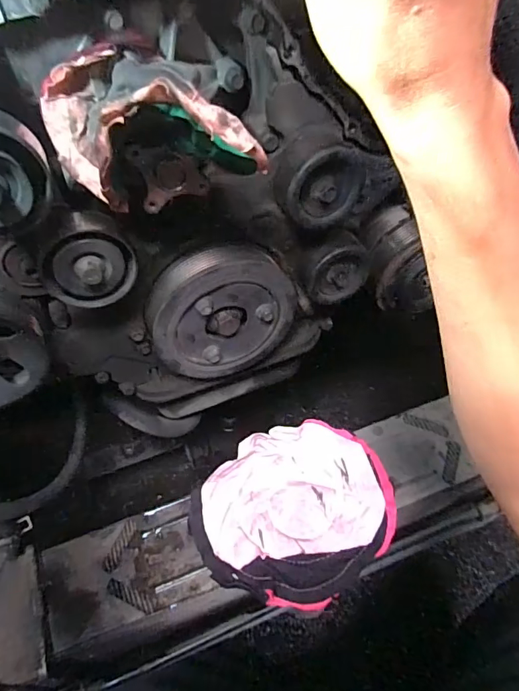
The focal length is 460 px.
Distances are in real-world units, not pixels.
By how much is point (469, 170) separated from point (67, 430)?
529 millimetres

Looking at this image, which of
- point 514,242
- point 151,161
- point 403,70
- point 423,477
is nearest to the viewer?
point 403,70

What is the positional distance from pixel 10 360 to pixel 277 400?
728 mm

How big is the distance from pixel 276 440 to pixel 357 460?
0.279ft

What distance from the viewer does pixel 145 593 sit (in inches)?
15.46

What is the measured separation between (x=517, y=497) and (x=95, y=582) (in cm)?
34.9

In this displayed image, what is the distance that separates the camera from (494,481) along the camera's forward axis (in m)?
0.285

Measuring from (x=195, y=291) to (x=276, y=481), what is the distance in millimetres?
199

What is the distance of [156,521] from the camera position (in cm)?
43.3

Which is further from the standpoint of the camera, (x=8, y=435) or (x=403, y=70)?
(x=8, y=435)

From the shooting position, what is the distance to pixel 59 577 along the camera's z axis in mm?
399

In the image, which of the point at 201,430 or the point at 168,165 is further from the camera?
the point at 201,430

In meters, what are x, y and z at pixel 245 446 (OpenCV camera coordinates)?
(-0.015, 0.110, 0.489)

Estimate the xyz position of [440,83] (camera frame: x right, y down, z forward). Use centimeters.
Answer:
(6.9, -10.0, 18.1)

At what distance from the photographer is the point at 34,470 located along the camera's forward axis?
0.520 m

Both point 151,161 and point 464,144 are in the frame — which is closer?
point 464,144

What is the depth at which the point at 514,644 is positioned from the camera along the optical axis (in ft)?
1.427

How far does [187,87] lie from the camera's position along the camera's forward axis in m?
0.315

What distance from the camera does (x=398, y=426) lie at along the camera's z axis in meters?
0.491

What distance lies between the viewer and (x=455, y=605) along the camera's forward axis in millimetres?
478

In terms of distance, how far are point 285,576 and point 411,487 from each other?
5.99 inches

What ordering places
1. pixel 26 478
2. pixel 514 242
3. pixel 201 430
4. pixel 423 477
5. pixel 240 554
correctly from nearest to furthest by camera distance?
pixel 514 242, pixel 240 554, pixel 423 477, pixel 26 478, pixel 201 430

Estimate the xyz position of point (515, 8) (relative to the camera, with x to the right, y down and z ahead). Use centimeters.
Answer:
(21.1, -27.8, 39.5)
